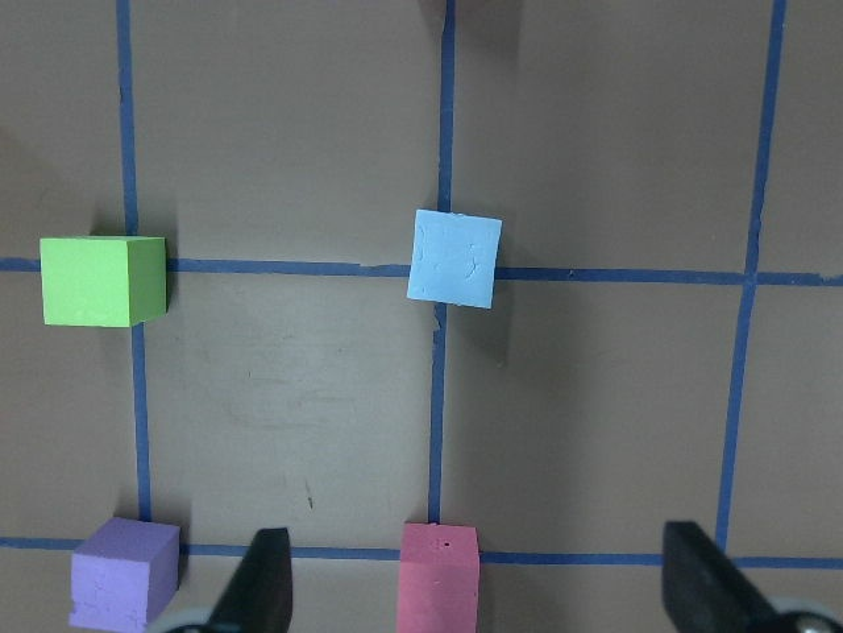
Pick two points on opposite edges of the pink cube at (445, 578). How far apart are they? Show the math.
True size: about 5.8 cm
Endpoints: (400, 576), (479, 580)
Size in pixels = sqrt((479 - 400)^2 + (580 - 576)^2) = 79 px
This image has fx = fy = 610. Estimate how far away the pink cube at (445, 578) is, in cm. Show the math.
Depth = focal length * true size / size in pixels = 610 * 5.8 / 79 = 44.8 cm
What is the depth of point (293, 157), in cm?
46.2
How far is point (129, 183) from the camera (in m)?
0.466
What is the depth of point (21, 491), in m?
0.506
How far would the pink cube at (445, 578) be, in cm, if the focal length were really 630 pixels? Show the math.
Depth = focal length * true size / size in pixels = 630 * 5.8 / 79 = 46.3 cm
